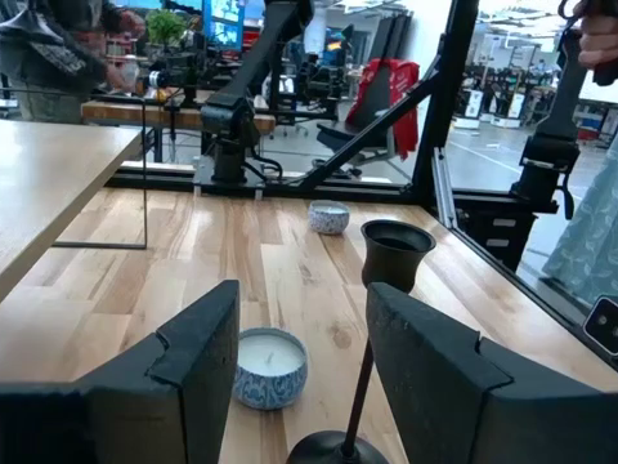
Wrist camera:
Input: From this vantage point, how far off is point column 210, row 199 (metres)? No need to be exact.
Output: ~0.72m
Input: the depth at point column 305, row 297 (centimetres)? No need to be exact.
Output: ~46cm
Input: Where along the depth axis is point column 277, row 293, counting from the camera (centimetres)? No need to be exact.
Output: ~46cm
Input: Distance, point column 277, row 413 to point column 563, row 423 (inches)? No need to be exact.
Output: ~11in
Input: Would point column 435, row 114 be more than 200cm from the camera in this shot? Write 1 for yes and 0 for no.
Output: 0
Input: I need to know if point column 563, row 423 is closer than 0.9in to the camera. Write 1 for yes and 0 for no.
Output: 0
